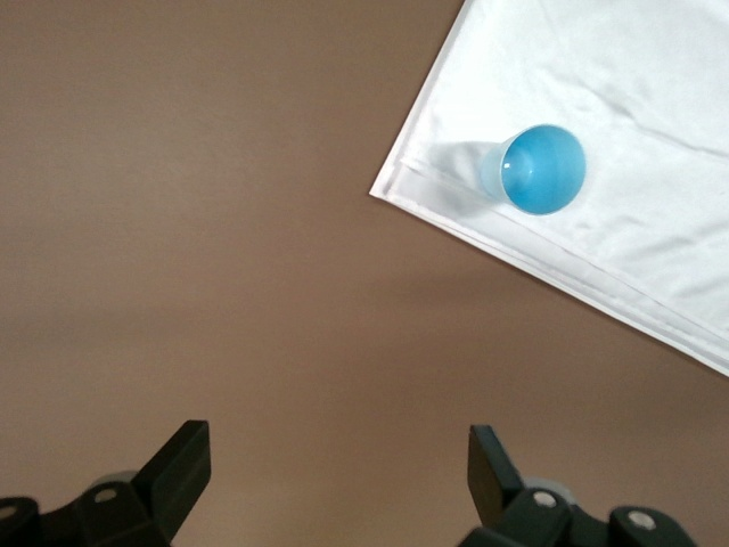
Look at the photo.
what depth is the spot at pixel (x=294, y=372) at 48.7 centimetres
Determine the distance from the spot at pixel (x=583, y=46) to the spot at pixel (x=254, y=295). 41.6 centimetres
Taking depth into account, what's the distance between the spot at pixel (x=712, y=138) and the spot at pixel (x=589, y=116)? 13.8 centimetres
Has the spot at pixel (x=203, y=170) got more than 30 centimetres of space between it and the camera? (Y/N) Y
What's the depth to the spot at pixel (x=583, y=46)? 43.2 centimetres
camera to the spot at pixel (x=712, y=138) distance pls 46.1 centimetres
the depth at the spot at pixel (x=254, y=295)? 46.5 centimetres
